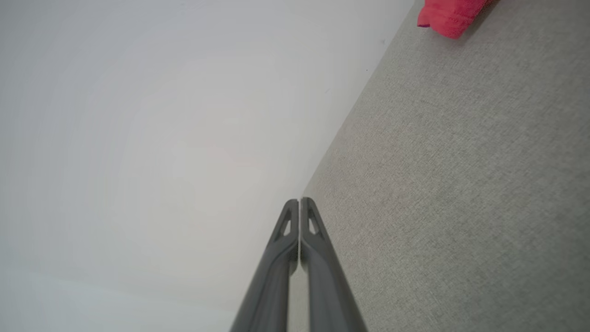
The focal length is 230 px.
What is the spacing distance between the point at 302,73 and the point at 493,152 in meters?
0.437

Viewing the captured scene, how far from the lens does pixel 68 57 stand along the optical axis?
0.432m

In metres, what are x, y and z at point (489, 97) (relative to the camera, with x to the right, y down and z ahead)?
(0.139, -0.047, 0.157)

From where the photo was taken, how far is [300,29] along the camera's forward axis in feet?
1.559

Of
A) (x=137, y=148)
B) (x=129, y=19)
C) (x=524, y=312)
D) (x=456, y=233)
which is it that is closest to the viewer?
(x=524, y=312)

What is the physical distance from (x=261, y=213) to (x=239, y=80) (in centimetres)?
38.2

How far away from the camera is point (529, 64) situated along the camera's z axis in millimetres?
138

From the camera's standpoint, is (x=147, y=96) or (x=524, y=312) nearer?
(x=524, y=312)

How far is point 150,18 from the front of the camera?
1.372 feet

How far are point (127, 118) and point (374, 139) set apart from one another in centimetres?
53.2

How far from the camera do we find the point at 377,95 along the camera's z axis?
310 mm

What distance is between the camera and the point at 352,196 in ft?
0.904

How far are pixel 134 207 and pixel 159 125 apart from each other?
0.258 m

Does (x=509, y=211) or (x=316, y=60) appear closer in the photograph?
(x=509, y=211)

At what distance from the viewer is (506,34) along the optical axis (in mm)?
160

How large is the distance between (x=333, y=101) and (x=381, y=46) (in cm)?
16.2

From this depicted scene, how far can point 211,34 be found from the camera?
444mm

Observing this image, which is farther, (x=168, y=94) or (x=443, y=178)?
(x=168, y=94)

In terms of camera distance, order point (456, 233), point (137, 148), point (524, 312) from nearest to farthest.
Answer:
point (524, 312) < point (456, 233) < point (137, 148)

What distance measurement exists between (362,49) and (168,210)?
0.648 metres

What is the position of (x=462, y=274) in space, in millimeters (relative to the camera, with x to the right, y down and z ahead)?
(106, 69, 138)

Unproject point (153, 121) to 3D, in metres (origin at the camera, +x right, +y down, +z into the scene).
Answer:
(-0.321, -0.097, 0.514)

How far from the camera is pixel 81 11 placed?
39.9 centimetres
